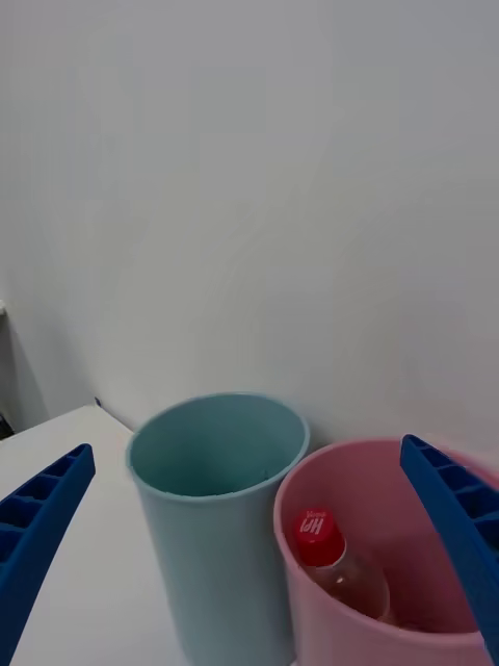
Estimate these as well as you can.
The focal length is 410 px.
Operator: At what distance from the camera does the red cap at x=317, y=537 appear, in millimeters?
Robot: 272 millimeters.
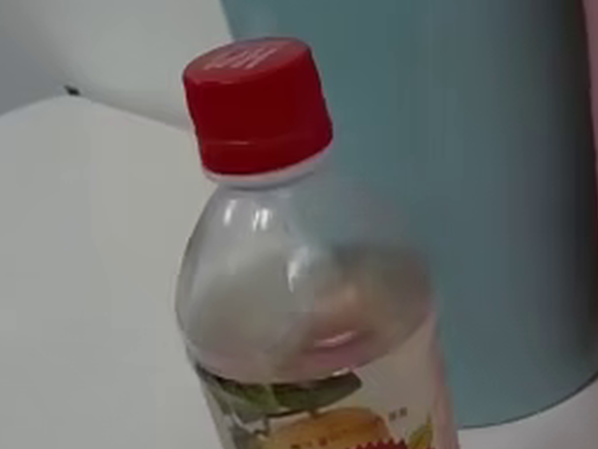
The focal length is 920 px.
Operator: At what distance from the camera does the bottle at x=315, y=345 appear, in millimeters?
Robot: 214 millimeters.
